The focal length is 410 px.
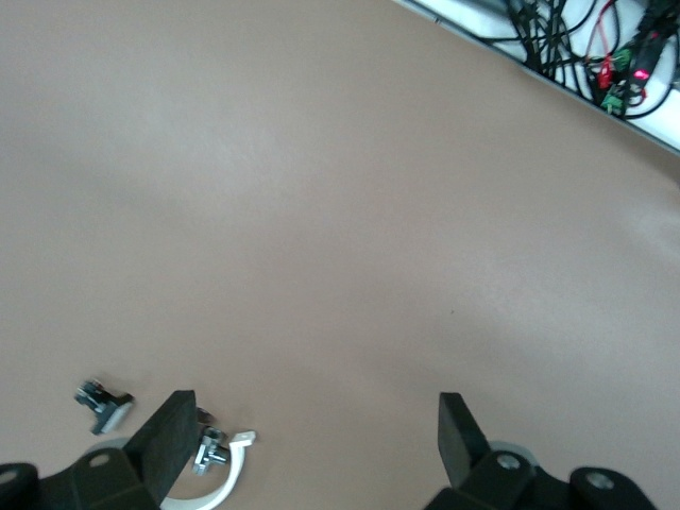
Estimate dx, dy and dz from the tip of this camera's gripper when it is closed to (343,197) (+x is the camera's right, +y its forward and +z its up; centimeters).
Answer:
(1.1, 35.3, 14.1)

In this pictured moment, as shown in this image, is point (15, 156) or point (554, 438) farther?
point (554, 438)

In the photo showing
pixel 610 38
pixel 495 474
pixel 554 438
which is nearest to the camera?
pixel 495 474

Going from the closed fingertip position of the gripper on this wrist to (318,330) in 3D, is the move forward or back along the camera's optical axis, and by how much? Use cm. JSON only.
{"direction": "forward", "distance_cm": 36.8}

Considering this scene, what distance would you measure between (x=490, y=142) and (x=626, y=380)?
0.365 meters

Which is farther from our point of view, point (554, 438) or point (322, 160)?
point (554, 438)

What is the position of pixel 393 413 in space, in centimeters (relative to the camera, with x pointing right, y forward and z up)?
(6.7, 54.4, -20.4)

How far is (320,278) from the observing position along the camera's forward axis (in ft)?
1.726

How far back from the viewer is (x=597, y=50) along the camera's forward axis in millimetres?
492

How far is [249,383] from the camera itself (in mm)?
538

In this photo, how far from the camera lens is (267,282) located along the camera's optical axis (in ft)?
1.726

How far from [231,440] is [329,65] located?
49.8cm

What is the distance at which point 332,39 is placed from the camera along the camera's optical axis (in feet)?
1.640

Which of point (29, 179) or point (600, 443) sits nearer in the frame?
point (29, 179)

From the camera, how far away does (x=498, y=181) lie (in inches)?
20.37

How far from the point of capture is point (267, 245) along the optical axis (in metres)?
0.522

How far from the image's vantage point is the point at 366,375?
1.766 feet

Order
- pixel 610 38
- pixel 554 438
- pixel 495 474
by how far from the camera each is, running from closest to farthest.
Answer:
pixel 495 474 → pixel 610 38 → pixel 554 438

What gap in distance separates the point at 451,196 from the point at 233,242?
281 mm

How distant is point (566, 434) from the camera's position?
55.0cm

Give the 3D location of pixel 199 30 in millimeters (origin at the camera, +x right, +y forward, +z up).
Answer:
(-175, 497, 279)

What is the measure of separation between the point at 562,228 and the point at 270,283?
0.380 m

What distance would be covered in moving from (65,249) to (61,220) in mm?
36

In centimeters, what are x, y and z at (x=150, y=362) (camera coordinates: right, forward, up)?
(-25.2, 53.4, -13.5)

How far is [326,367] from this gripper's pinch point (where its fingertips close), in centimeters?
38.1

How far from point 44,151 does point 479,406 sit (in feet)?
2.117

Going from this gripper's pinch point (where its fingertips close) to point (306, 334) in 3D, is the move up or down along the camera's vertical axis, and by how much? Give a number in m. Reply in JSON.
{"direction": "down", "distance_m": 0.034}
